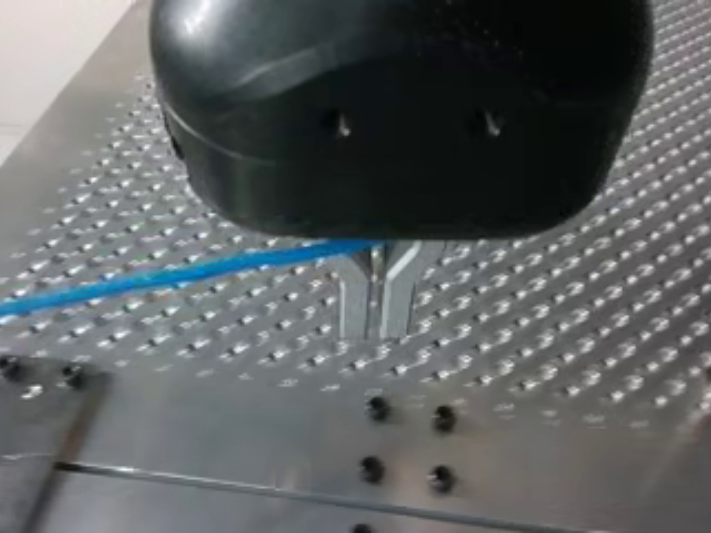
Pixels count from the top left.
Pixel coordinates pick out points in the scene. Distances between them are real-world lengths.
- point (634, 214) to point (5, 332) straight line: 14 inches
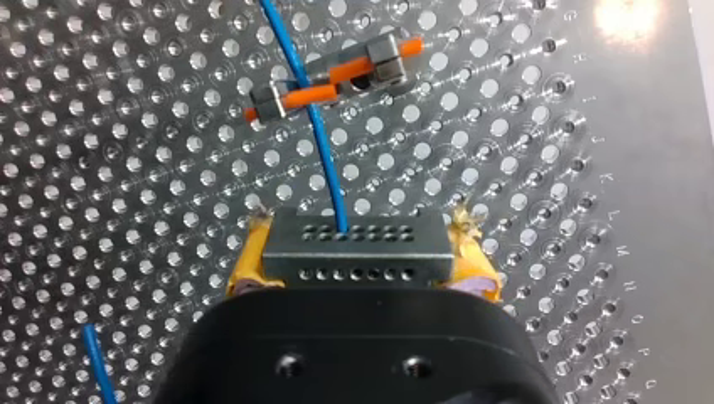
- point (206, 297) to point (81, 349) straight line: 4 inches
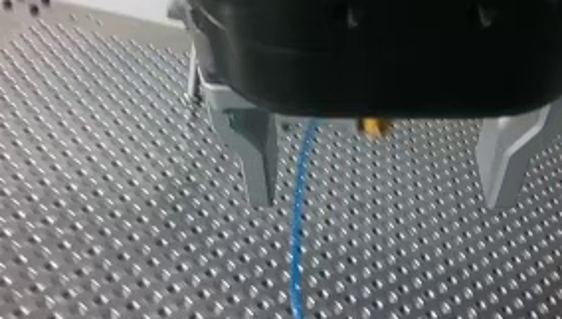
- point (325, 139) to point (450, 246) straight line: 7 inches
